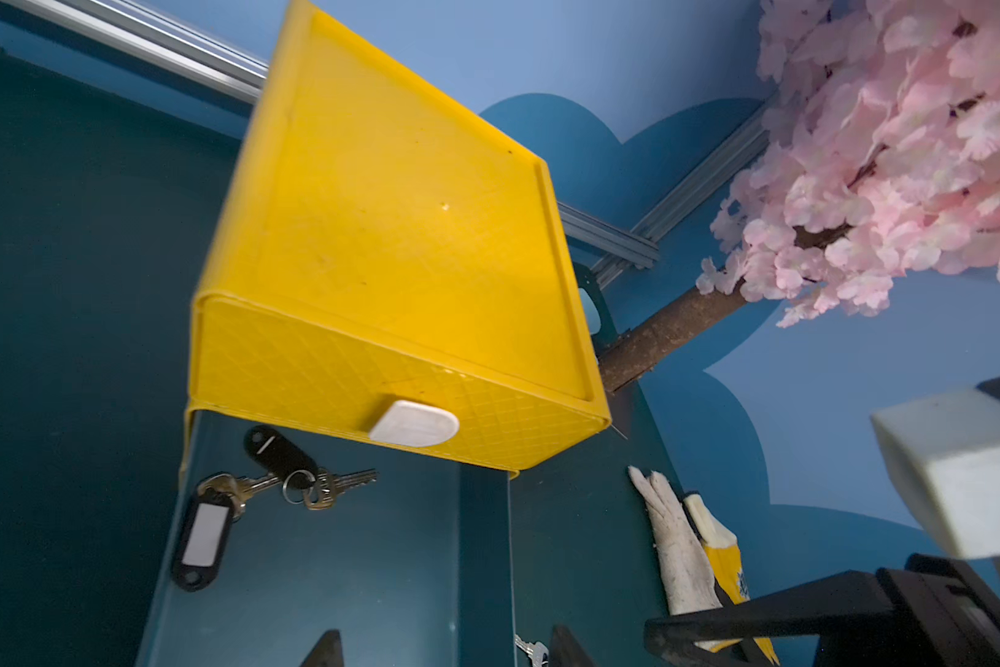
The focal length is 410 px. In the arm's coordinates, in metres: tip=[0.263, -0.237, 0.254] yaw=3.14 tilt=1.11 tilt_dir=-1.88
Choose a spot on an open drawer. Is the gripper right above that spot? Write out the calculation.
Open drawer: pixel (311, 585)
Spot straight below the gripper: (282, 647)
Offset right in the picture ≈ 0.009 m
Offset up in the picture ≈ 0.028 m
Picture right, in the arm's axes = (cos(yaw), sin(yaw)) = (cos(3.14), sin(3.14)) = (-1.000, 0.002)
Picture up, in the arm's axes = (-sin(yaw), cos(yaw)) = (-0.002, -1.000)
Move = offset right × picture right + offset up × picture up = 0.009 × (-1.000, 0.002) + 0.028 × (-0.002, -1.000) = (-0.009, -0.028) m
Target = tip + move = (0.263, -0.237) + (-0.009, -0.028) = (0.254, -0.265) m
Distance to move = √((-0.009)² + (-0.028)²) = 0.029 m
Lined up (within 0.02 m)? 0.029 ≥ 0.02, so no
